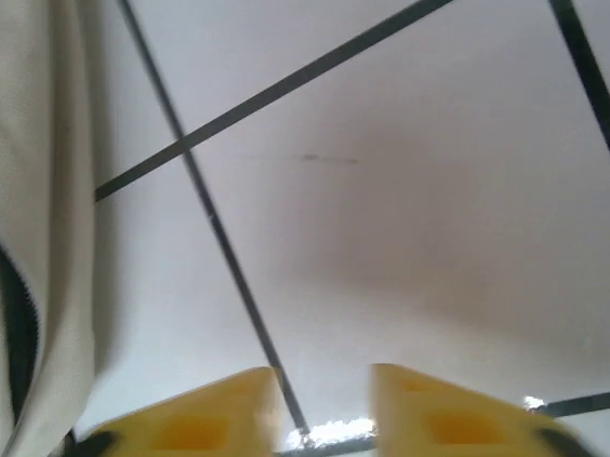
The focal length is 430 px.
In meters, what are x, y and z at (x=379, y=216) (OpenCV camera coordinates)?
(0.019, -0.003, 0.109)

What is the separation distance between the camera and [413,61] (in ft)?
0.327

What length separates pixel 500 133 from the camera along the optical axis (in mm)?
95

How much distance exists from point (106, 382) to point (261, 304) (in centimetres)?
7.4

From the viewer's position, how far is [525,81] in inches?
3.62

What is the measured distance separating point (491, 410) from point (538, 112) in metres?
0.063

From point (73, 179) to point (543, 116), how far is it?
4.89 inches

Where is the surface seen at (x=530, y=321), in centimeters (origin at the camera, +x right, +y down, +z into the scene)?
(5.3, 2.2, 9.9)

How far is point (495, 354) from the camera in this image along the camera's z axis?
0.338 feet

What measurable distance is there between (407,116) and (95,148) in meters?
0.099

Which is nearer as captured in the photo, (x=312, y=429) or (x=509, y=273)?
(x=509, y=273)

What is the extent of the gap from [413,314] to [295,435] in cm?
5.4

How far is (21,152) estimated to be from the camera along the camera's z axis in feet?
0.366

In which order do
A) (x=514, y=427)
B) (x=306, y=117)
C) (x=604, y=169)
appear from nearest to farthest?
(x=514, y=427), (x=604, y=169), (x=306, y=117)

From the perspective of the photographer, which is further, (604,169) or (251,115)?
(251,115)

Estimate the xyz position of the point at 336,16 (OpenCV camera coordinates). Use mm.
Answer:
(8, -52, 105)

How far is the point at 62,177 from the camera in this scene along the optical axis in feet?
0.403

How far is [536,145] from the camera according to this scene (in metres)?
0.093

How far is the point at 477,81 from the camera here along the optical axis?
0.313 feet

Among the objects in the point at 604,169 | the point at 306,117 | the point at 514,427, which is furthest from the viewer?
the point at 306,117

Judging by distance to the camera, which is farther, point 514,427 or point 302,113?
point 302,113

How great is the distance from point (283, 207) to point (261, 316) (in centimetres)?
3.3

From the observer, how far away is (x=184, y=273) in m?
0.134
